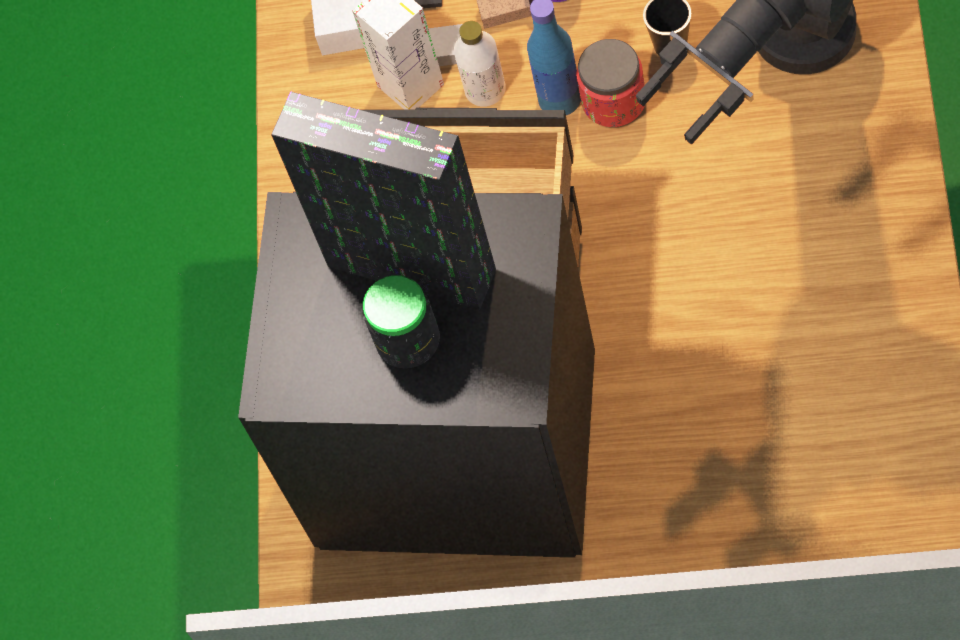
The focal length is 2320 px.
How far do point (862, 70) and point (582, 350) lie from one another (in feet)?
2.00

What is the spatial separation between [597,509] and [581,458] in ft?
0.29

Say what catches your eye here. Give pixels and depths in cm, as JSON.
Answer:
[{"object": "box", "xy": [386, 197], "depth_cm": 240.2}]

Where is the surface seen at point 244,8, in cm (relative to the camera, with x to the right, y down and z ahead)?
(-41.4, -54.7, 407.3)

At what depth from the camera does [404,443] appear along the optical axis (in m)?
2.60

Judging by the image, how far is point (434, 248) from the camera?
2.48 metres

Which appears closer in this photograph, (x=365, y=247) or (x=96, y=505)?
(x=365, y=247)

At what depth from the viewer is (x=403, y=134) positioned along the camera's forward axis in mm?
2342

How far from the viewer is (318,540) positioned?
115.18 inches

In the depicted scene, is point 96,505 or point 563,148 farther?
point 96,505

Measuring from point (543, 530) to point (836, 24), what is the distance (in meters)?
0.80

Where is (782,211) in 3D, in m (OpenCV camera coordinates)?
(0.401, -0.144, 3.076)

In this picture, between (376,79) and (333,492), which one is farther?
(376,79)

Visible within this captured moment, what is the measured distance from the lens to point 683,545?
2898 millimetres

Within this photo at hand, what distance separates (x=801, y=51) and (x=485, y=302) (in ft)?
2.53

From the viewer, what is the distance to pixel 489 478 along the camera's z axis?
2.68m

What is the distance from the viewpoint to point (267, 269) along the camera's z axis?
264.7cm

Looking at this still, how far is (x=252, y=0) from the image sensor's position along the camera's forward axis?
4.08 m
